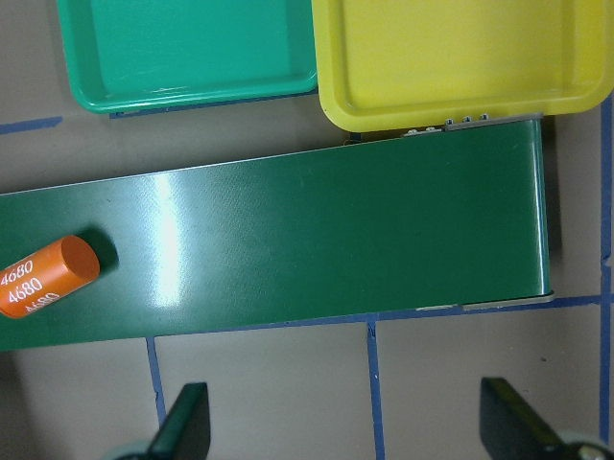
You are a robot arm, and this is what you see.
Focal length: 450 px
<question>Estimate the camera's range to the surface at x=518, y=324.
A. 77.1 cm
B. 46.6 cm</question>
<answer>B</answer>
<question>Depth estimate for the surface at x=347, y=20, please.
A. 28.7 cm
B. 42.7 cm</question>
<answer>B</answer>
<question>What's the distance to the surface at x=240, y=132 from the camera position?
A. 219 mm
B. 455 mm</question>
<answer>B</answer>
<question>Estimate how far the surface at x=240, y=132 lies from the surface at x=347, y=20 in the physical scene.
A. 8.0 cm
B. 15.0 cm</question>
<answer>B</answer>
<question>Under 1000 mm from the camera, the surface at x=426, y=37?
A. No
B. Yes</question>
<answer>B</answer>
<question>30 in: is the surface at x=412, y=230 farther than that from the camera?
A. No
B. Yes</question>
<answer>A</answer>
